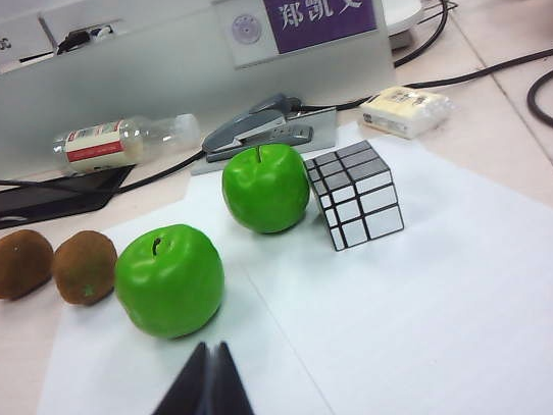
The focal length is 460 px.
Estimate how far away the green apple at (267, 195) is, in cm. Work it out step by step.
Actual span: about 7.8 cm
Edge pixels: (256, 146), (275, 231)
Apparent span = sqrt((275 - 256)^2 + (231 - 146)^2) = 87 px
Distance = focal length * actual span / apparent span = 460 * 7.8 / 87 = 41.2 cm
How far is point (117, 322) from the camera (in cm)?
39.1
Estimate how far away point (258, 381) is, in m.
0.299
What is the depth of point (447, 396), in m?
0.253
